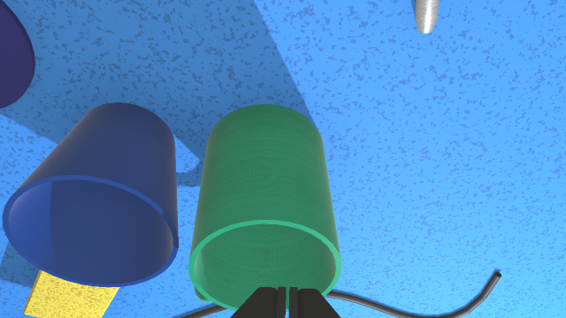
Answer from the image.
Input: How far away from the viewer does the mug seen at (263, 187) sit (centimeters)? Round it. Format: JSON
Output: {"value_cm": 24}
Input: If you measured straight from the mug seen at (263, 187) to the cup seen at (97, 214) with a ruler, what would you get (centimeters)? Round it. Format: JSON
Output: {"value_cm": 13}
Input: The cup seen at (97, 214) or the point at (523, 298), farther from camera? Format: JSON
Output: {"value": "point at (523, 298)"}
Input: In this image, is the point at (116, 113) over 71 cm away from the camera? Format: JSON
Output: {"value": false}
